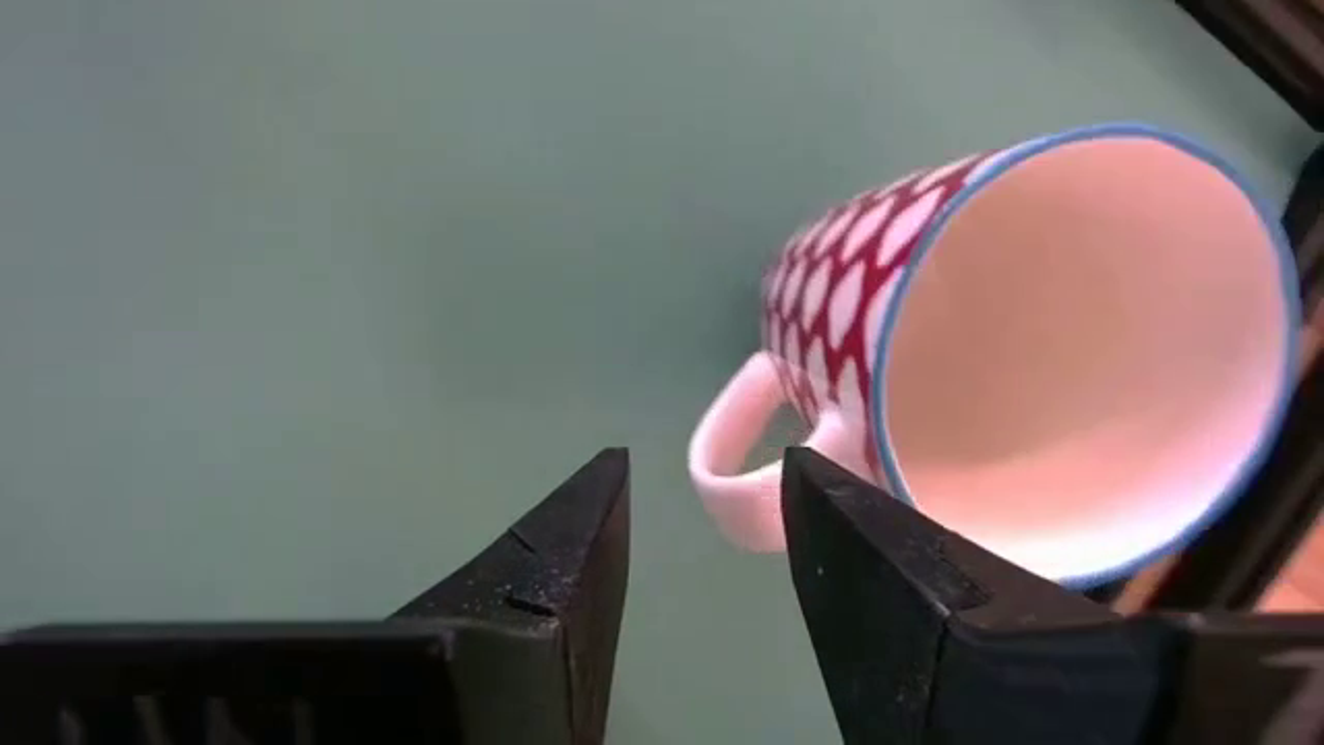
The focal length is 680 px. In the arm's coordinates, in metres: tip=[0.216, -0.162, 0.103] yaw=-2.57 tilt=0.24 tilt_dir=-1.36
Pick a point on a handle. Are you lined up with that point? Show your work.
Handle: at (741, 495)
Going straight down, the gripper lands at: (661, 382)
Offset right in the image ~ 0.008 m
Offset up in the image ~ -0.011 m
Image right, in the arm's axes = (cos(yaw), sin(yaw)) = (cos(-2.57), sin(-2.57)) = (-0.841, -0.541)
Image up, in the arm's axes = (-sin(yaw), cos(yaw)) = (0.541, -0.841)
Move = offset right * image right + offset up * image up = 0.008 * (-0.841, -0.541) + (-0.011) * (0.541, -0.841) = (-0.013, 0.005) m
New position = tip + move = (0.216, -0.162) + (-0.013, 0.005) = (0.203, -0.157) m
Distance to move = sqrt((-0.013)**2 + 0.005**2) = 0.014 m
Lined up (within 0.02 m)? 0.014 < 0.02, so yes
